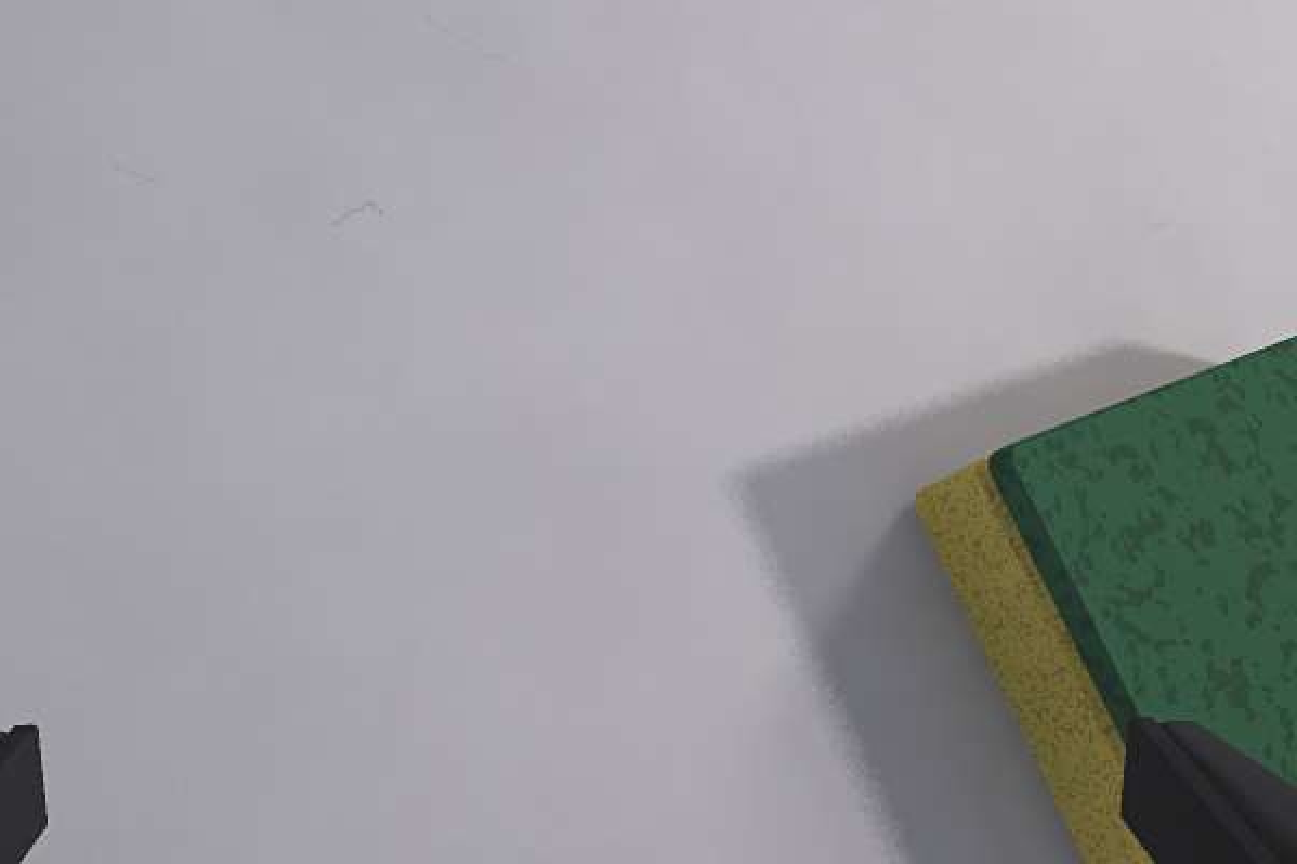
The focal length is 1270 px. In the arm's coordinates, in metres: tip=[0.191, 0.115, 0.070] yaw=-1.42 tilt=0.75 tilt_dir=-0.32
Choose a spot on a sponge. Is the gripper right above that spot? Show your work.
Sponge: pixel (1137, 579)
Going straight down, the gripper lands at: (370, 836)
Gap right in the image ≈ 0.121 m
Gap up in the image ≈ 0.040 m
Image right, in the arm's axes = (cos(yaw), sin(yaw)) = (cos(-1.42), sin(-1.42)) = (0.150, -0.989)
Image up, in the arm's axes = (-sin(yaw), cos(yaw)) = (0.989, 0.150)
Move = gap right · image right + gap up · image up = 0.121 · (0.150, -0.989) + 0.040 · (0.989, 0.150) = (0.058, -0.114) m
Target = tip + move = (0.191, 0.115) + (0.058, -0.114) = (0.249, 0.001) m
Distance to move = √(0.058² + (-0.114)²) = 0.128 m
Lined up (within 0.02 m)? 0.128 ≥ 0.02, so no
